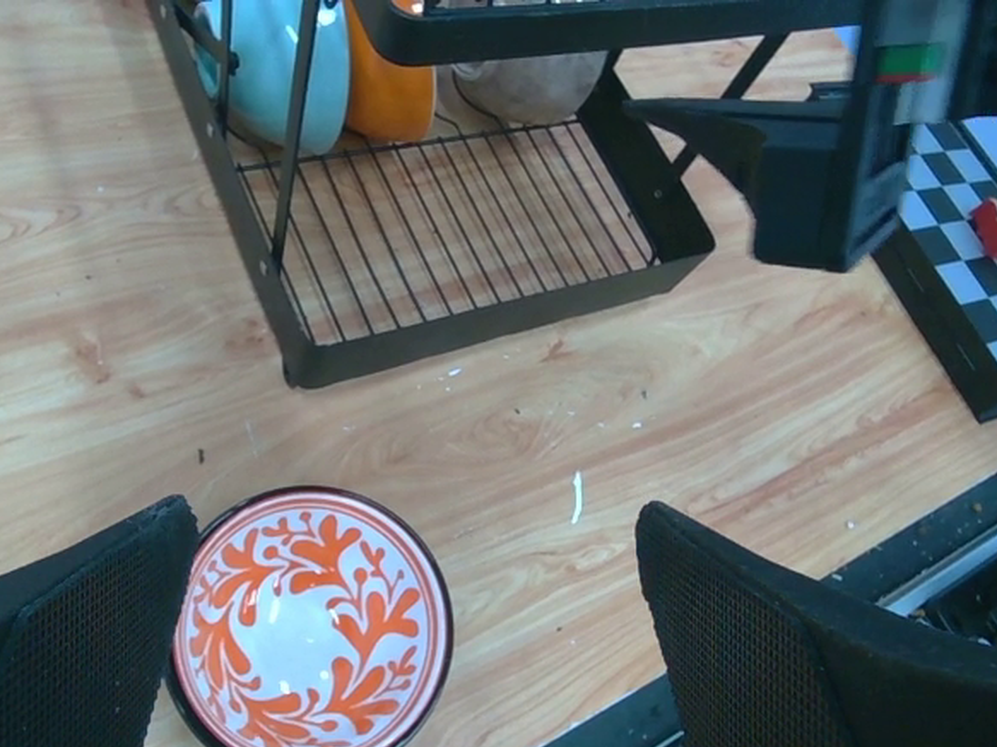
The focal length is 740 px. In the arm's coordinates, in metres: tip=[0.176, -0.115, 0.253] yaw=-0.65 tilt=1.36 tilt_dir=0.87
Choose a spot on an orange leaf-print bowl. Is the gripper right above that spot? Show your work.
Orange leaf-print bowl: at (315, 624)
Spot straight below the gripper: (295, 668)
Offset right in the picture: about 0.008 m
Offset up in the picture: about 0.021 m
Picture right, in the arm's axes = (cos(yaw), sin(yaw)) = (cos(-0.65), sin(-0.65)) = (0.796, -0.605)
Picture up, in the arm's axes = (-sin(yaw), cos(yaw)) = (0.605, 0.796)
Move = offset right * picture right + offset up * picture up = 0.008 * (0.796, -0.605) + 0.021 * (0.605, 0.796) = (0.019, 0.012) m
New position = tip + move = (0.176, -0.115) + (0.019, 0.012) = (0.195, -0.103) m
Distance to move = sqrt(0.019^2 + 0.012^2) = 0.022 m
Lined up (within 0.02 m)? 0.022 >= 0.02, so no
